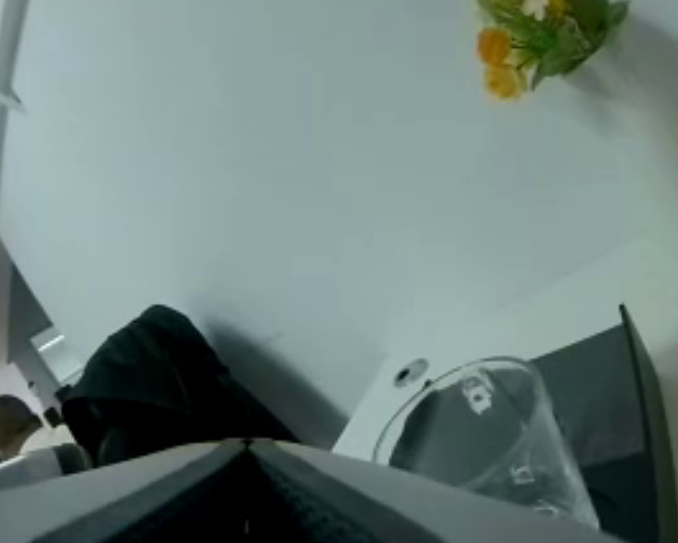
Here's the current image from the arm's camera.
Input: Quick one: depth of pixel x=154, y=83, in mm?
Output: 696 mm
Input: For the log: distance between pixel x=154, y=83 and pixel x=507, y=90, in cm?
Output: 68.9 cm
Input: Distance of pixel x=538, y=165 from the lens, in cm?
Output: 50.2 cm
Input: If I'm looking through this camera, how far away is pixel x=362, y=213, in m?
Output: 0.648 m
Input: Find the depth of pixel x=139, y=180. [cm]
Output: 85.0 cm
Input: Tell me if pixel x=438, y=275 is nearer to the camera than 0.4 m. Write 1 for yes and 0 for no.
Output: 0
